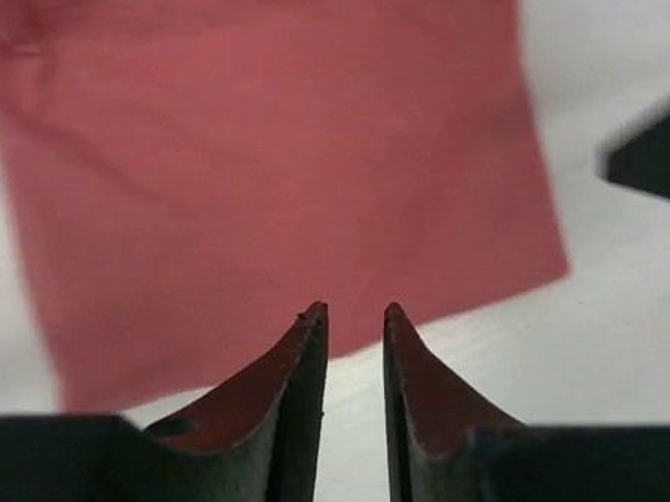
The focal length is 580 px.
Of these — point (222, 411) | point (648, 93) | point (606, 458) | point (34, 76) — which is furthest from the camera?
point (648, 93)

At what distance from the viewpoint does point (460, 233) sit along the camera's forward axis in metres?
0.30

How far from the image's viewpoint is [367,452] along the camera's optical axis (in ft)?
0.95

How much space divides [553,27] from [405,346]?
0.26 metres

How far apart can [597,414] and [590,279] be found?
0.08m

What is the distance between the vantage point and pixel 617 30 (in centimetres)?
31.9

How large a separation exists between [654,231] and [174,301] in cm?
26.7

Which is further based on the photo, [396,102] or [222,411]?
[396,102]

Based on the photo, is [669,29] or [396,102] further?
[669,29]

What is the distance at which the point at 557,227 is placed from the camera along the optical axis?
1.019ft

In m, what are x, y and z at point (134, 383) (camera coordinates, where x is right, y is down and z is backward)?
(-0.089, 0.059, -0.267)

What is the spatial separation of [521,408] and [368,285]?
0.365 ft

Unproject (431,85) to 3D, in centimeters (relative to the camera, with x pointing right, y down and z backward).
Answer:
(4.9, -8.4, -29.1)

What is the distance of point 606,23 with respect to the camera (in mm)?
317

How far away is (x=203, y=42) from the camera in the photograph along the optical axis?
0.883ft

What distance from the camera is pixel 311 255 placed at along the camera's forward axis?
0.28 metres

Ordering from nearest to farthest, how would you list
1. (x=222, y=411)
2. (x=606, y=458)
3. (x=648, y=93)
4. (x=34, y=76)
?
(x=606, y=458) < (x=222, y=411) < (x=34, y=76) < (x=648, y=93)

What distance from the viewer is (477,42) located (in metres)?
0.30

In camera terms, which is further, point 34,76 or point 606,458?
point 34,76

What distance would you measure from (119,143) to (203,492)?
23.5 cm

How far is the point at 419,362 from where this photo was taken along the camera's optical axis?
0.11 m

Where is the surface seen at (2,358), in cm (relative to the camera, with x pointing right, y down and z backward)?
(-14.1, 4.6, -25.7)
